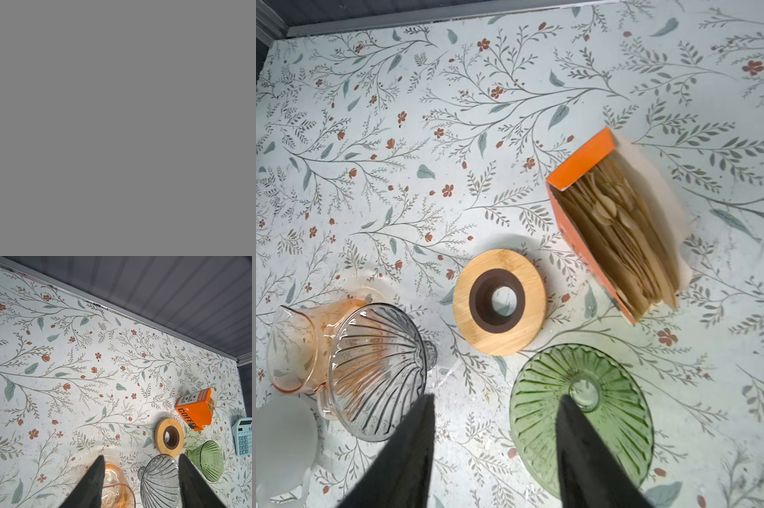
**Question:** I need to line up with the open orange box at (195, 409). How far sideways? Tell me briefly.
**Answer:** Should be 16 cm to the right.

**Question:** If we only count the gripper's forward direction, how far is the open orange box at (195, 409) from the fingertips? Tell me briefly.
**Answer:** Close to 27 cm.

